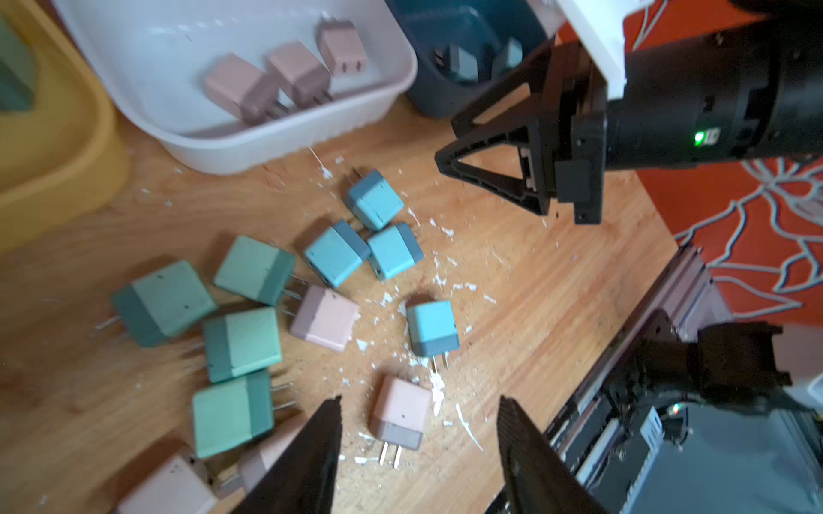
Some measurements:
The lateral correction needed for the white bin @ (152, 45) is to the left.
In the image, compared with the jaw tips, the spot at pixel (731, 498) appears lower.
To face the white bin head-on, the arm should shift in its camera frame up.
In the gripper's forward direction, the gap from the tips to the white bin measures 236 mm.
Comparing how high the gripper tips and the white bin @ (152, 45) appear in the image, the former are lower.
